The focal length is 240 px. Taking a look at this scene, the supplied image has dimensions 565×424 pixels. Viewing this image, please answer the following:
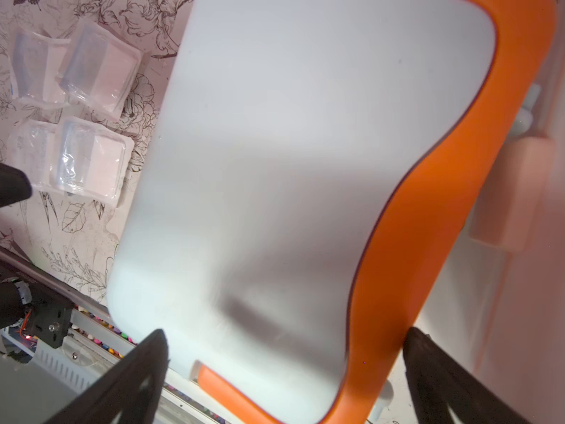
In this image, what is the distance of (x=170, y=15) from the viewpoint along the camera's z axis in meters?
0.299

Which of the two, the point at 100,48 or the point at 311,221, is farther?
the point at 100,48

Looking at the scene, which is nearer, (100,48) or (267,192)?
(267,192)

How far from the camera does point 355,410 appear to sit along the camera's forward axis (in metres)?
0.098

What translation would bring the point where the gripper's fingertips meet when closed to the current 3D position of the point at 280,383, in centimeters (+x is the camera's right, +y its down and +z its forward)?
(-0.2, 2.0, 0.8)

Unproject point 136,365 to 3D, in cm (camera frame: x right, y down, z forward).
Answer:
(-4.7, 4.6, 7.8)

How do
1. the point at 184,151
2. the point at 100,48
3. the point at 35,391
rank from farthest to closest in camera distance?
the point at 35,391, the point at 100,48, the point at 184,151

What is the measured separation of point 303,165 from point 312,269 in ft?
0.130

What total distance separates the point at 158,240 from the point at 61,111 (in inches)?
15.26

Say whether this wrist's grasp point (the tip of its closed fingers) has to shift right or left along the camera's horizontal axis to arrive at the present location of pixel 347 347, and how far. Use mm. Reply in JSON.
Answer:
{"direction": "right", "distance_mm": 25}

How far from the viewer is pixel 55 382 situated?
373 mm

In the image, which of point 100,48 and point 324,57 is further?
point 100,48

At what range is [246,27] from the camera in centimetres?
10.3

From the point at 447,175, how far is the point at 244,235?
3.22 inches

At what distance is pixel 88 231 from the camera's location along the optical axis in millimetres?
350

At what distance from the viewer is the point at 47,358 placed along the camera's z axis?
377 mm

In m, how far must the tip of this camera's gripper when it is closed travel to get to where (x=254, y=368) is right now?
0.023

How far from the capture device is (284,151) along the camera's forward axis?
0.322ft

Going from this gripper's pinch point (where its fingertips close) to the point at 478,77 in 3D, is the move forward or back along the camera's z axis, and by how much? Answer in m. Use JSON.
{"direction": "back", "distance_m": 0.018}

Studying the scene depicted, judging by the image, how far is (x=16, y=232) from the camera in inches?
15.50

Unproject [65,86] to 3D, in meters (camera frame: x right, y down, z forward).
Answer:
(-0.295, -0.159, 0.322)

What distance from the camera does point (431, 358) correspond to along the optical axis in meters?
0.079

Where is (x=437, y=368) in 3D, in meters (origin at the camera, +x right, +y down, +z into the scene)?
(0.049, 0.046, 0.076)

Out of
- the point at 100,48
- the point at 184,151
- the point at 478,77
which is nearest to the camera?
the point at 478,77

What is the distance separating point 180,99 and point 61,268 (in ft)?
1.331

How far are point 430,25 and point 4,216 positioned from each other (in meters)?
0.612

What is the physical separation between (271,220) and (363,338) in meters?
0.057
